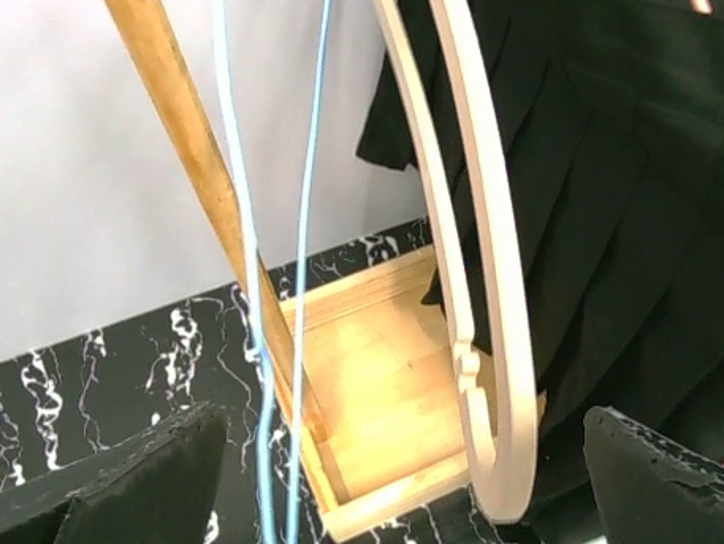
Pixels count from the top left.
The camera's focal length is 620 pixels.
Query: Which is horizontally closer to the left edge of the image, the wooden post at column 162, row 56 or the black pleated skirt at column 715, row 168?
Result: The wooden post
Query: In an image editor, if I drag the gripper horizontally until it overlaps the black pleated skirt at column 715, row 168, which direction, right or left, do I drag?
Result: Right
